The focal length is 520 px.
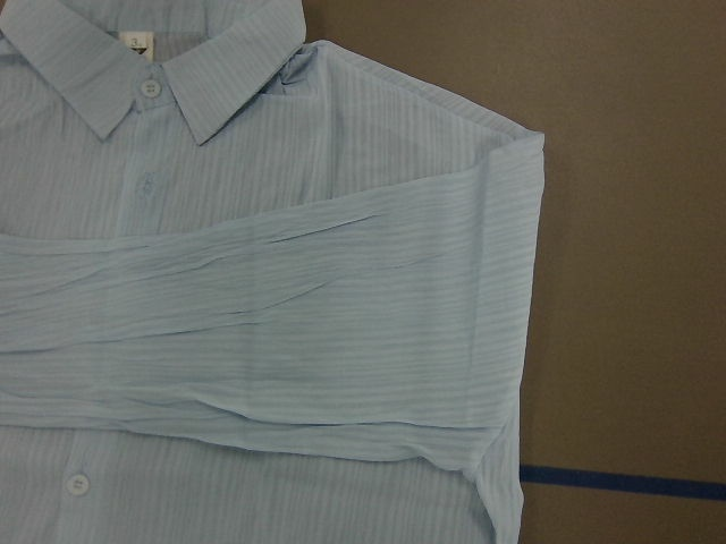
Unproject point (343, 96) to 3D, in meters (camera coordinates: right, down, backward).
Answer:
(-0.014, -0.116, -0.352)

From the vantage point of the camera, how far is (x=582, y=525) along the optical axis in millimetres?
304

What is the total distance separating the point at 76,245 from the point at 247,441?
6.62 inches

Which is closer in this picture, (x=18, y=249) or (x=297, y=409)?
(x=297, y=409)

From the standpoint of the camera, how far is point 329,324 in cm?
32.5

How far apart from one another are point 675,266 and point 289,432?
26.0cm

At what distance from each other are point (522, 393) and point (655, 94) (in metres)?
0.22

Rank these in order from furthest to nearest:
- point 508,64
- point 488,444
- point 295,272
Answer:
1. point 508,64
2. point 295,272
3. point 488,444

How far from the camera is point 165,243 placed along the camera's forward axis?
337 millimetres

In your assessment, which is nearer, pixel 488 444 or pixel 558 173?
pixel 488 444

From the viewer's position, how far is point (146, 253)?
0.34m

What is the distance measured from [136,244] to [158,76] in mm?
117

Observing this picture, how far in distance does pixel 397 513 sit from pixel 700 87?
0.34 metres

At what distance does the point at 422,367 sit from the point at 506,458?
7.0cm

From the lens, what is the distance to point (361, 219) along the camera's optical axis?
337 mm

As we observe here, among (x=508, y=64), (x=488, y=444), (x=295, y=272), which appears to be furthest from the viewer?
(x=508, y=64)

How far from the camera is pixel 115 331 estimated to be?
0.33 metres

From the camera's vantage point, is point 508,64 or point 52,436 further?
point 508,64

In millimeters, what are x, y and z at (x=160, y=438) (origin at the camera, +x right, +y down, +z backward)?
(-123, 101, -316)

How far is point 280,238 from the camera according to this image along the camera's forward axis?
335 millimetres

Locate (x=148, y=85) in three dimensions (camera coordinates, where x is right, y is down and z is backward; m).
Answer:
(-0.147, -0.126, -0.356)

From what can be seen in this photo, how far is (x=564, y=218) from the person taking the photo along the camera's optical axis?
336 mm

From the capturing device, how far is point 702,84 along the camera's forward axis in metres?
0.35
